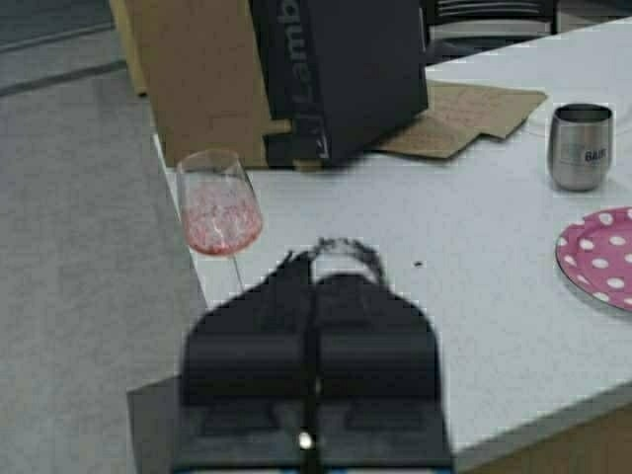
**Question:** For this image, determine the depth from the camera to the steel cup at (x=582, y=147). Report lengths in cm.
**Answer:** The range from the camera to the steel cup at (x=582, y=147) is 82.4 cm.

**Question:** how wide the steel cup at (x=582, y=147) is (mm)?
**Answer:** For the steel cup at (x=582, y=147), the width is 83 mm.

